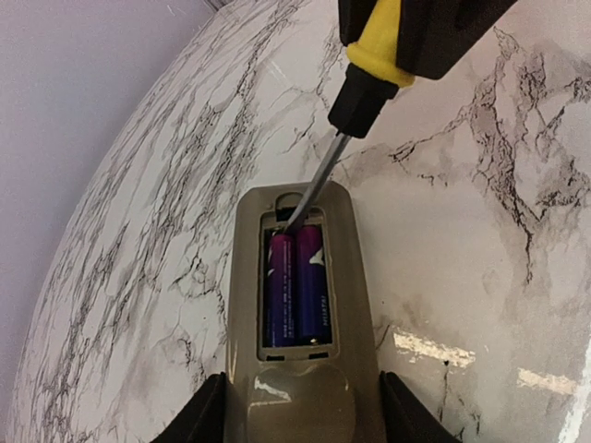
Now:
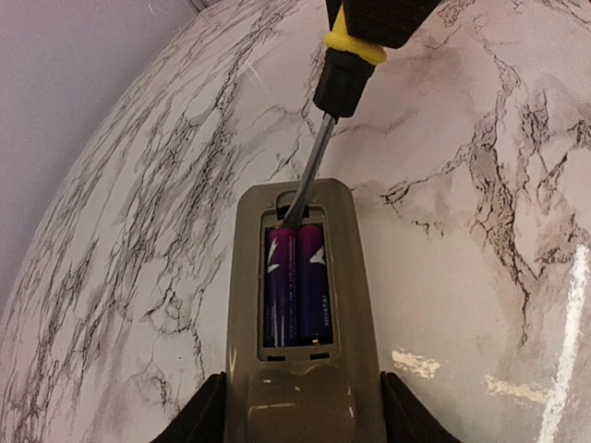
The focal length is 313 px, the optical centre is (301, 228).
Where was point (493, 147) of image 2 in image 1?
[492, 105]
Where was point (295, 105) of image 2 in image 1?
[310, 85]
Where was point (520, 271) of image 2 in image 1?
[522, 214]
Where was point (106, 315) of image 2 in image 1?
[136, 288]
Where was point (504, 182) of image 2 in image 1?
[504, 135]
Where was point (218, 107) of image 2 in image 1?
[239, 93]
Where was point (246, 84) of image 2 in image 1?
[264, 71]
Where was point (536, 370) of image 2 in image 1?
[543, 307]
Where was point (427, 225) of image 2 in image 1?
[431, 177]
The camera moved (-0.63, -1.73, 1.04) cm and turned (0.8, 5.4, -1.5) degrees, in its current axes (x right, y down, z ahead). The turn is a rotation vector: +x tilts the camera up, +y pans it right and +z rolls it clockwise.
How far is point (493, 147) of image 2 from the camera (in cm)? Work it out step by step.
Same point in image 1: (492, 105)
Lens distortion: too large to triangulate
Depth by eye ≈ 11.8 cm
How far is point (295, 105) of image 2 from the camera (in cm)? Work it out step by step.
Same point in image 1: (310, 85)
Lens distortion: too large to triangulate
Depth by eye ≈ 19.9 cm
